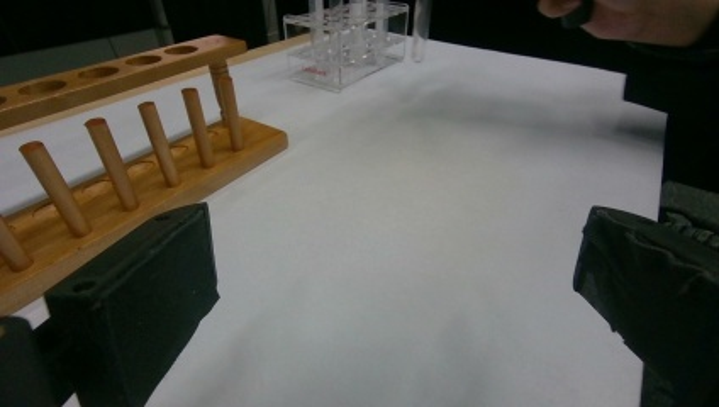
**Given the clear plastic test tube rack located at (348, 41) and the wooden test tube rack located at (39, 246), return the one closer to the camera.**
The wooden test tube rack.

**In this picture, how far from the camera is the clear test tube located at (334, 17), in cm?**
~44.0 centimetres.

